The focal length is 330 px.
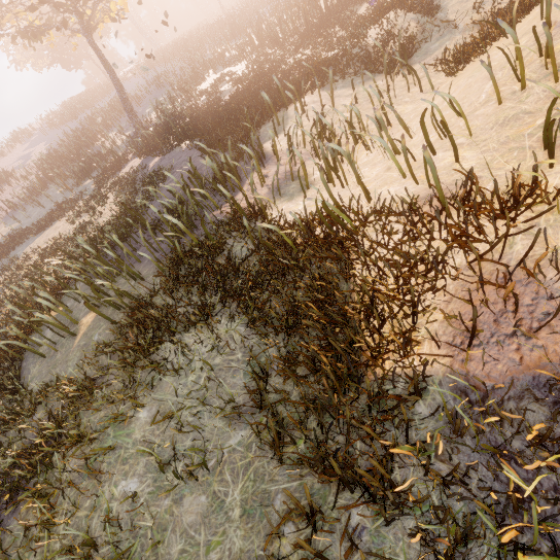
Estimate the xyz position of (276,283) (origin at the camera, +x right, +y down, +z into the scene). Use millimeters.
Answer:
(-59, 65, 5791)

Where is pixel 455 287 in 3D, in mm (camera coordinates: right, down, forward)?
(1768, 78, 3286)

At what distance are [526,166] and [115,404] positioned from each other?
6.40 meters

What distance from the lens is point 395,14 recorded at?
10.9 meters

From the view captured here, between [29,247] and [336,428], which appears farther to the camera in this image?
[29,247]

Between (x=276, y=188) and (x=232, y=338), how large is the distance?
167 inches

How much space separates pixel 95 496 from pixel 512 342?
16.5ft

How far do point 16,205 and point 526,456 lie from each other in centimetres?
3195

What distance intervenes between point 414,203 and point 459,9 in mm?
10394

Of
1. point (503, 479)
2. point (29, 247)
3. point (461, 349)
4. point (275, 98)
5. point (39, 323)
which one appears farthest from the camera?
point (29, 247)

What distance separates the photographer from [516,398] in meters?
2.52

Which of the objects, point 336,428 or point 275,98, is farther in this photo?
point 275,98

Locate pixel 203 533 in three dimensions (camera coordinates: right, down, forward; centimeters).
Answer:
(-80, 265, 345)

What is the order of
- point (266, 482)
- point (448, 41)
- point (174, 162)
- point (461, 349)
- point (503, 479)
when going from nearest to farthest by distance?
point (503, 479) < point (461, 349) < point (266, 482) < point (448, 41) < point (174, 162)

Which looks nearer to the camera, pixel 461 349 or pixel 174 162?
pixel 461 349

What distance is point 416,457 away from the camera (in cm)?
252

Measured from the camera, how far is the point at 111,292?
8.42 metres

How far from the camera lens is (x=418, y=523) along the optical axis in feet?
7.70

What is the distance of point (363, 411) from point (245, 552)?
5.58 feet

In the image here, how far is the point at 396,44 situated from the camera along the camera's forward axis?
10.8m

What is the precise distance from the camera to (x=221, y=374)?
16.3 feet

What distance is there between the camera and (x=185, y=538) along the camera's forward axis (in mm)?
3502

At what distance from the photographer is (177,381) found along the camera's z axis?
5006 millimetres
